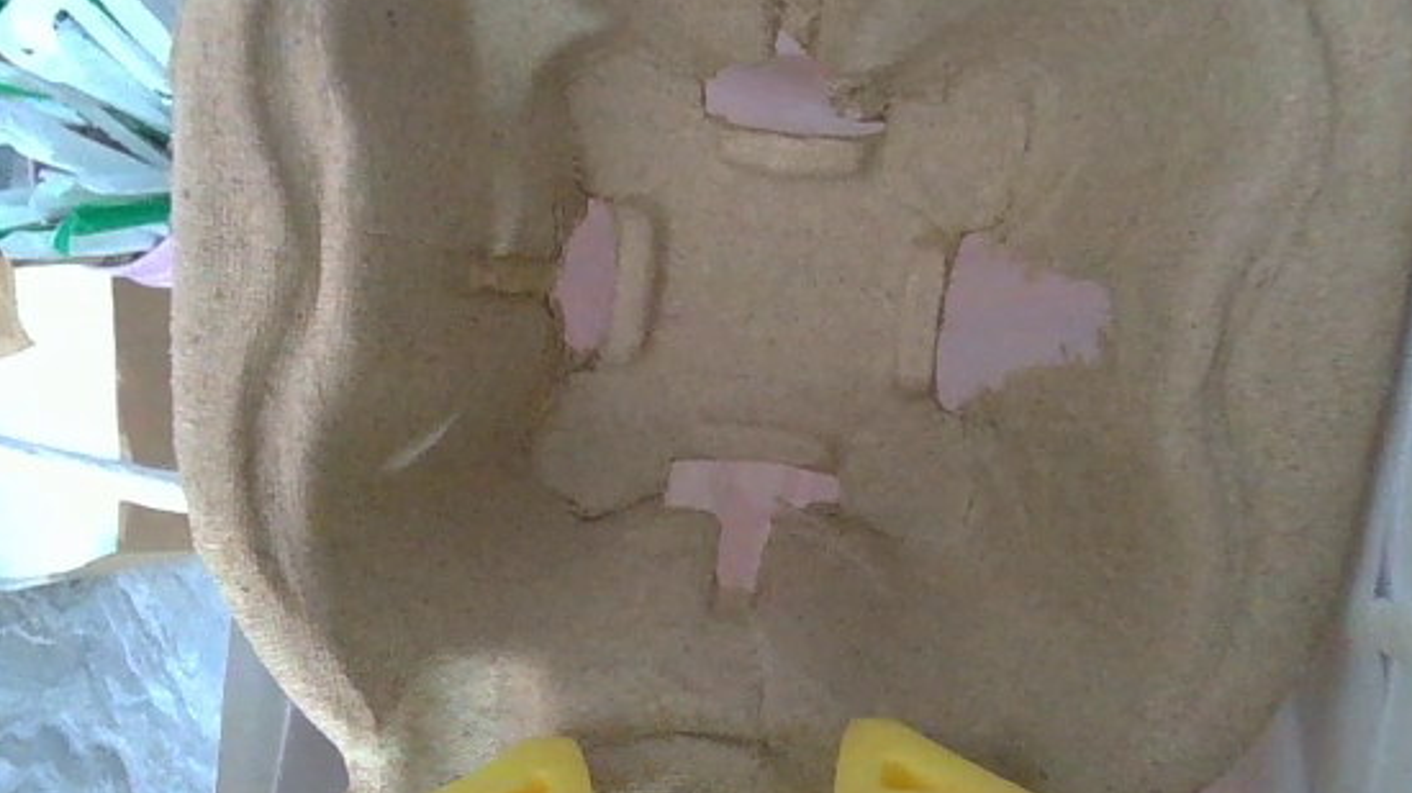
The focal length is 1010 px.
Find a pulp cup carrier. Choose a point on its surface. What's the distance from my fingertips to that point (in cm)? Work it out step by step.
Where the fingertips would meet: pixel (710, 791), depth ≈ 9.3 cm
Pulp cup carrier: pixel (776, 306), depth ≈ 12.1 cm
Forward = object depth - fingertip depth = 12.1 - 9.3 = 2.8 cm
Right of the fingertips ≈ 0.8 cm
Down from the fingertips ≈ -4.8 cm
Total distance = √(forward² + right² + down²) = √(2.8² + 0.8² + (-4.8)²) = 5.6 cm
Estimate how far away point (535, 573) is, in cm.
10.9
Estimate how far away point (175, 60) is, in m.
0.09
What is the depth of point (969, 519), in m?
0.11
